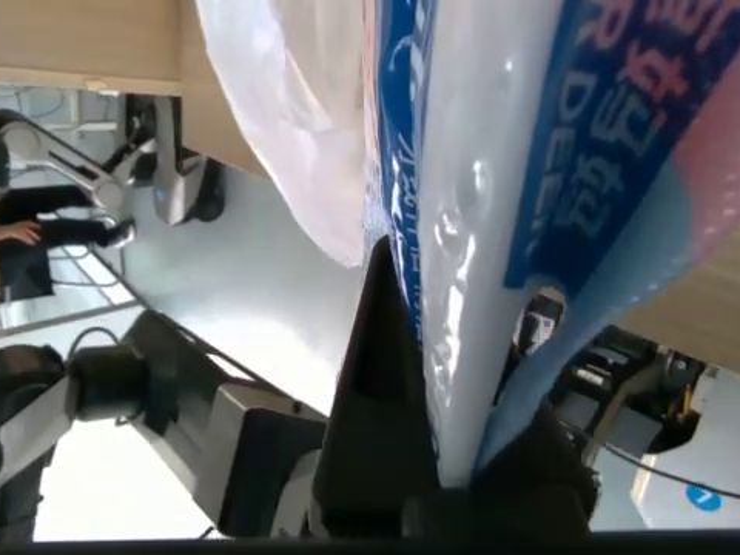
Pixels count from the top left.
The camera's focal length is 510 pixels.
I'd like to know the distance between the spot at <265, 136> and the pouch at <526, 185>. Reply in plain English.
roughly 0.340 meters
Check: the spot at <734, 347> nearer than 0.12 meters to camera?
nope
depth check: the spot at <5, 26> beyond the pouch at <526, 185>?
yep
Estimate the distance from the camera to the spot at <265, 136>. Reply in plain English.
Its depth is about 0.363 meters.
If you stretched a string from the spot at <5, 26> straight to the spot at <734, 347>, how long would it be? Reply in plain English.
Approximately 0.746 meters.
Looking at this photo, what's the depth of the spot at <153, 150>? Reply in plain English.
It's 1.916 meters away.
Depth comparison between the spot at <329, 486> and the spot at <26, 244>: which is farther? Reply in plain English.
the spot at <26, 244>
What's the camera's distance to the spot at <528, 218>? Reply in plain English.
About 0.051 meters from the camera.
